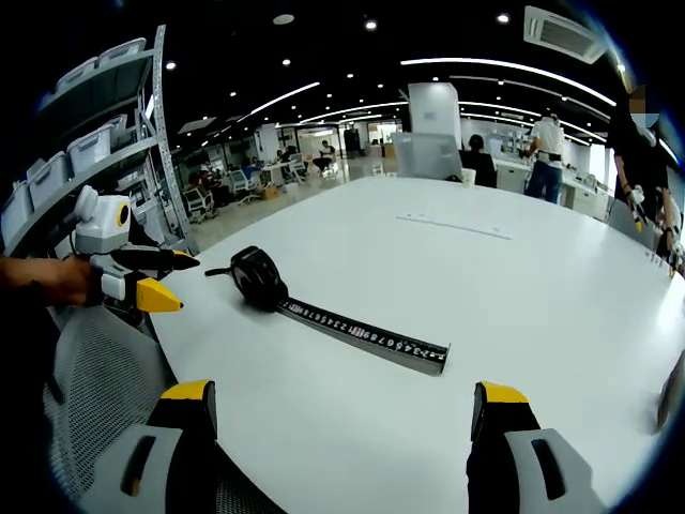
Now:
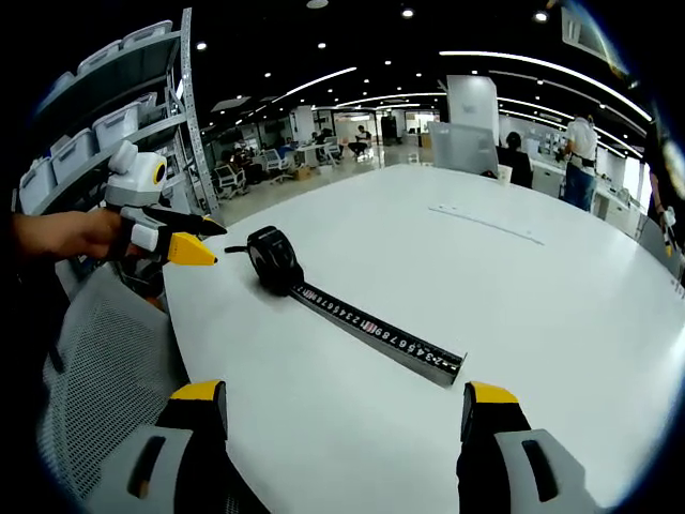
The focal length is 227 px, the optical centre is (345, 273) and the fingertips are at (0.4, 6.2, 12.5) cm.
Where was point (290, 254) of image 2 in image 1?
[274, 272]
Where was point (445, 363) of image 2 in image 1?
[432, 355]
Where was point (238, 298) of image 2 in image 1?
[224, 317]
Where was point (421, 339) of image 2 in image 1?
[407, 337]
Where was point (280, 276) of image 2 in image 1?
[265, 294]
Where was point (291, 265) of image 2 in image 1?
[276, 282]
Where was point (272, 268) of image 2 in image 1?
[258, 286]
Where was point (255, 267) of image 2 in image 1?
[239, 287]
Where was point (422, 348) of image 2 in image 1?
[409, 344]
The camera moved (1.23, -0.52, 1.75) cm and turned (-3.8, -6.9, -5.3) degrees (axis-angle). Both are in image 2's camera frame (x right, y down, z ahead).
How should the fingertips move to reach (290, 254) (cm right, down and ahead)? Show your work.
Same point in image 1: (274, 272)
Lens distortion: too large to triangulate
Depth by eye ≈ 29.6 cm
Right of the camera = (x - centre x) * depth / focal length = (290 - 345) * 29.6 / 227 = -7.2 cm
Down from the camera = (y - centre y) * depth / focal length = (254 - 273) * 29.6 / 227 = -2.5 cm
Offset = (right, down, depth) - fingertips = (-7.2, -2.5, 29.6) - (0.4, 6.2, 12.5) = (-7.6, -8.7, 17.1) cm
Would closing now pinch that exact spot? no
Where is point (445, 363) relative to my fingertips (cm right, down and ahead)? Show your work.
Same point in image 1: (432, 355)
Lens distortion: too large to triangulate
Depth by eye ≈ 17.9 cm
Right of the camera ≈ 9.0 cm
Down from the camera ≈ 8.2 cm
Offset = (right, down, depth) - fingertips = (9.0, 8.2, 17.9) - (0.4, 6.2, 12.5) = (8.6, 2.0, 5.4) cm
Would closing now pinch that exact spot? no
